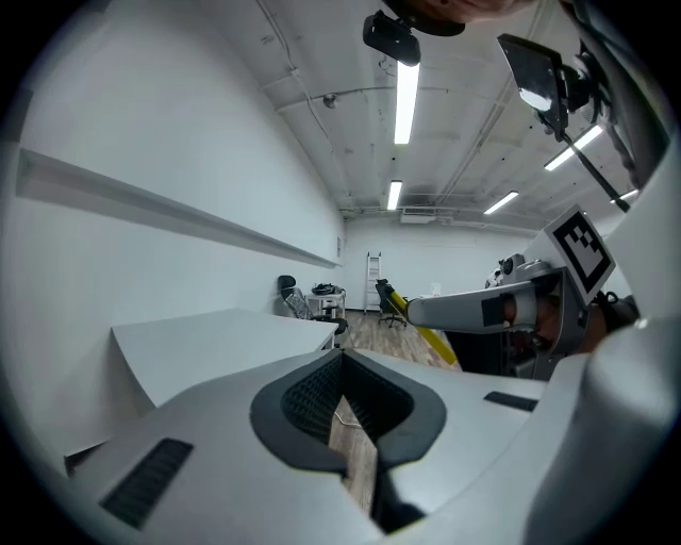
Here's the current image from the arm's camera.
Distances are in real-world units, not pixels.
The straight-line distance between the point at <399, 282> and the point at <272, 238> is 3.9m.
Measured point to point, the point at <251, 308> and the point at <326, 167> are 2.7m apart.
Seen from the camera, the point at <326, 167> lies at a depth of 2.7m.
Looking at the point at <413, 280> and the point at <272, 238>, what sits nearer the lens is the point at <272, 238>.
The extra depth of the point at <399, 282> over the point at <299, 342> is 3.8m.
The point at <430, 258> lies at roughly 4.4m from the camera.
A straight line from the point at <430, 258> to the point at <413, 280> would be 0.9m long.
